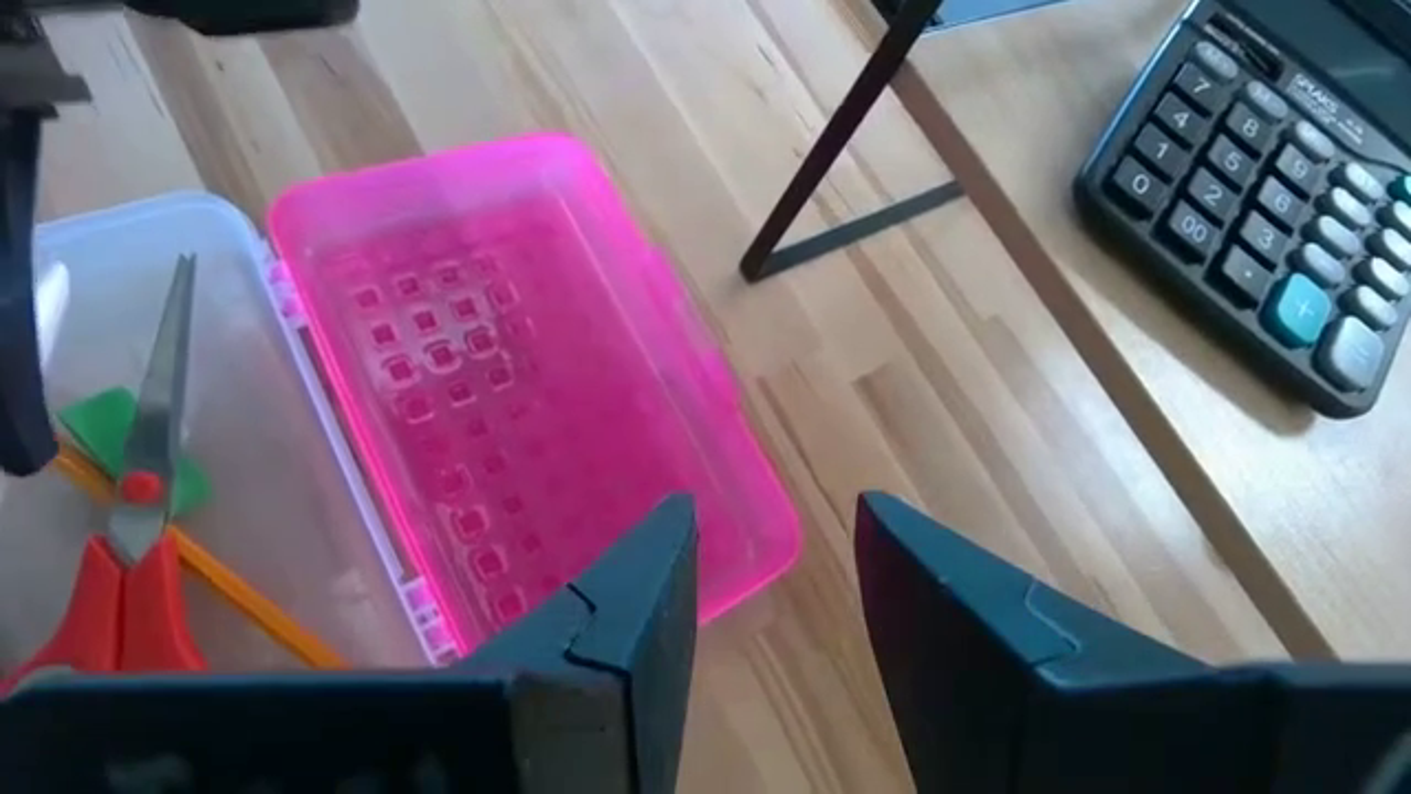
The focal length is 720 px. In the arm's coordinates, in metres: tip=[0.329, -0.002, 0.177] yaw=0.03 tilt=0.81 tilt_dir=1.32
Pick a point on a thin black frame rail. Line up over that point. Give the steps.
Thin black frame rail: at (836, 140)
Going straight down, the gripper lands at: (608, 639)
Error right in the image ≈ 0.061 m
Error up in the image ≈ 0.171 m
Image right, in the arm's axes = (cos(yaw), sin(yaw)) = (cos(0.03), sin(0.03)) = (1.000, 0.030)
Image up, in the arm's axes = (-sin(yaw), cos(yaw)) = (-0.030, 1.000)
Move = error right · image right + error up · image up = 0.061 · (1.000, 0.030) + 0.171 · (-0.030, 1.000) = (0.056, 0.173) m
Target = tip + move = (0.329, -0.002) + (0.056, 0.173) = (0.385, 0.171) m
Length of the move = √(0.056² + 0.173²) = 0.182 m
Lined up before the move (within 0.02 m)? 0.182 ≥ 0.02, so no
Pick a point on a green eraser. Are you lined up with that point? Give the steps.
Green eraser: at (100, 420)
Going straight down, the gripper lands at: (608, 639)
Error right in the image ≈ -0.180 m
Error up in the image ≈ 0.064 m
Image right, in the arm's axes = (cos(yaw), sin(yaw)) = (cos(0.03), sin(0.03)) = (1.000, 0.030)
Image up, in the arm's axes = (-sin(yaw), cos(yaw)) = (-0.030, 1.000)
Move = error right · image right + error up · image up = -0.180 · (1.000, 0.030) + 0.064 · (-0.030, 1.000) = (-0.182, 0.059) m
Target = tip + move = (0.329, -0.002) + (-0.182, 0.059) = (0.147, 0.057) m
Length of the move = √((-0.182)² + 0.059²) = 0.191 m
Lined up (within 0.02 m)? 0.191 ≥ 0.02, so no
